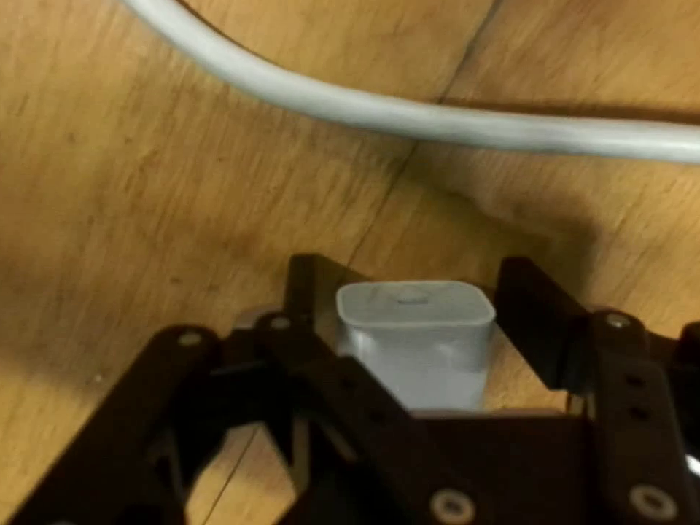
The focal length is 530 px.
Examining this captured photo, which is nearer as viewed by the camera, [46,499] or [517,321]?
[46,499]

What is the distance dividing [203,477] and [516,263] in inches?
5.18

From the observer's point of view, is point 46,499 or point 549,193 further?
point 549,193

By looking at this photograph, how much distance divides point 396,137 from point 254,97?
40 millimetres

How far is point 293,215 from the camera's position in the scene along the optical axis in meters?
0.157

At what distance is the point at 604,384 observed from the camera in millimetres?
95

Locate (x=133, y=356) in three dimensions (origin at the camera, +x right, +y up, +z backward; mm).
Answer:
(-71, -31, -171)

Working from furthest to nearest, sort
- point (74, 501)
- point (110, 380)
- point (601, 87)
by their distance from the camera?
point (110, 380) > point (601, 87) > point (74, 501)

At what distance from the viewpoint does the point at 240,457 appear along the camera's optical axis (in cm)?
18.8

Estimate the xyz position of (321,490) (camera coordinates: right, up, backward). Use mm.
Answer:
(-4, -34, -79)

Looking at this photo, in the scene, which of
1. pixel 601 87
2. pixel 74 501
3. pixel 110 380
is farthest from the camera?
pixel 110 380

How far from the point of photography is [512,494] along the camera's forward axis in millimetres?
79

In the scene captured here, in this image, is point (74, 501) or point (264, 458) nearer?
point (74, 501)

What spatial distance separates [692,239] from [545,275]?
0.052m

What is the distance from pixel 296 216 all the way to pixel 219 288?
1.31 inches

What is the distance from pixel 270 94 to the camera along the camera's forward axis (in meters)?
0.138

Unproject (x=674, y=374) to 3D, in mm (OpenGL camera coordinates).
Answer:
(69, -24, -118)

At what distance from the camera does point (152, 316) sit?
0.166 m

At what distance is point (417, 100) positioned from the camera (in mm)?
147

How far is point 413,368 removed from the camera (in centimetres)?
14.4

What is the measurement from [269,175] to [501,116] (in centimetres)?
6.4

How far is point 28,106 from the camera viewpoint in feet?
0.459

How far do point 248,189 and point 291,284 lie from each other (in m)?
0.031
